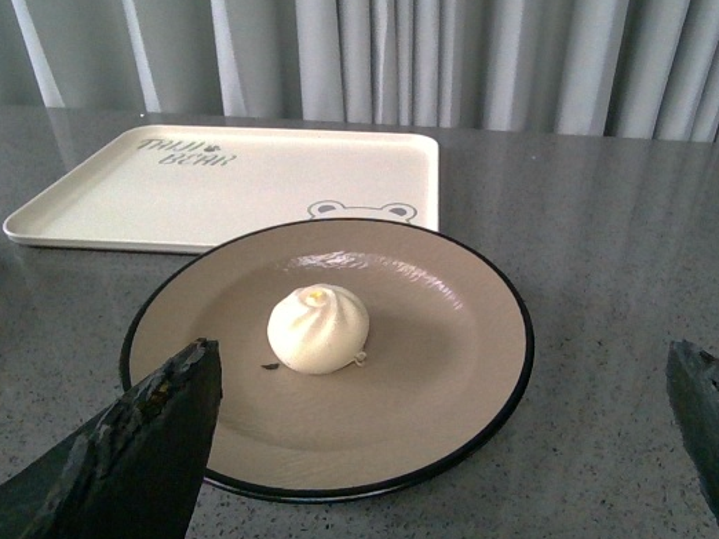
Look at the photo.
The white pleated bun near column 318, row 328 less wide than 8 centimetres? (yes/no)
yes

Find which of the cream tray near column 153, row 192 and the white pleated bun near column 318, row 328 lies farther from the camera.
cream tray

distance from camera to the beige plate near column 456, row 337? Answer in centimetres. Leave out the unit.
32.6

